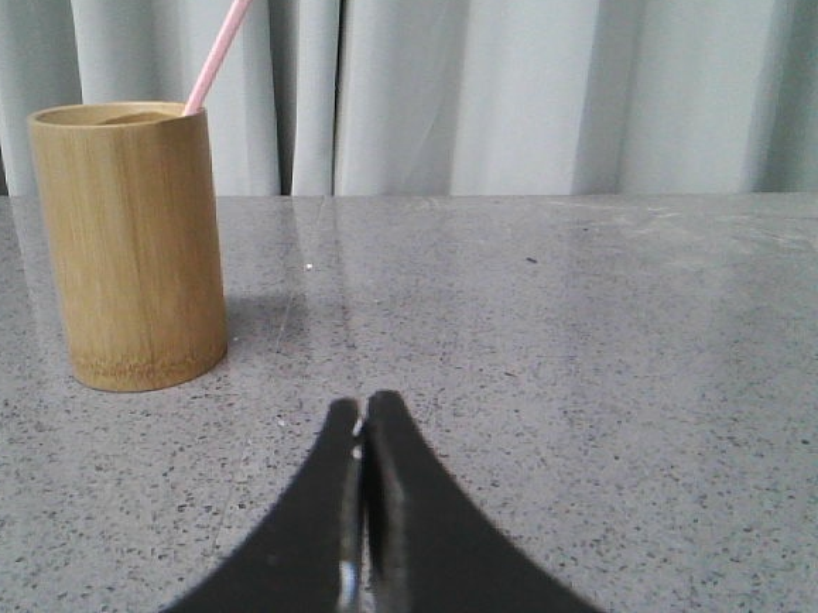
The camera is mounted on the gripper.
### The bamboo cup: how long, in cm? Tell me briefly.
Around 14.9cm, longest side.

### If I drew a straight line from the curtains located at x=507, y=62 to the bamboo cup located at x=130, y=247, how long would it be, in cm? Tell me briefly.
About 47.1cm.

